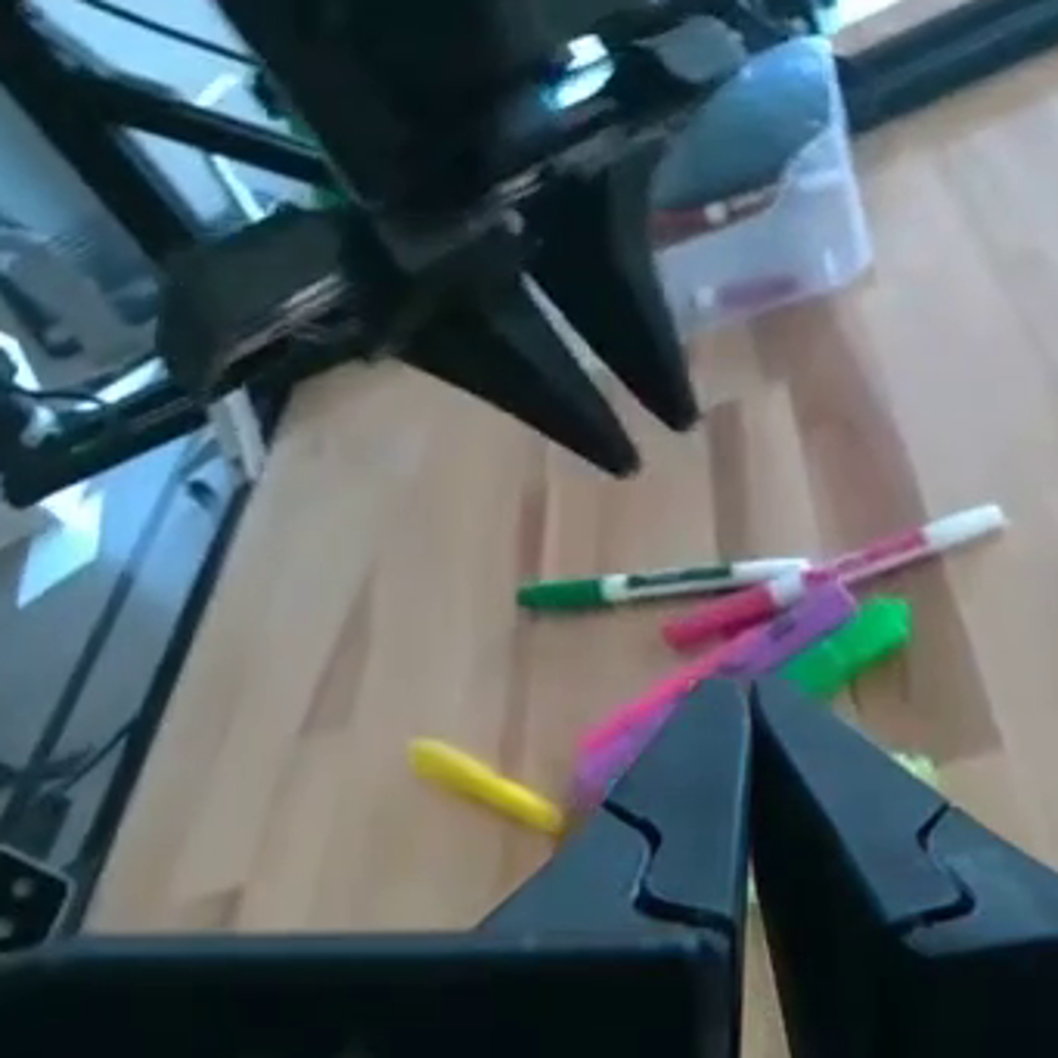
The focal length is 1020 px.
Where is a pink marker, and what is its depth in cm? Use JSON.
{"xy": [774, 640], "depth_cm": 36.5}
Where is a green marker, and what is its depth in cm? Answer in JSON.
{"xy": [572, 594], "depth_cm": 44.4}
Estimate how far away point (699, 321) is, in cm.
54.6
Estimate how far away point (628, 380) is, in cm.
30.1
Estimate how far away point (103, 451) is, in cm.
79.4
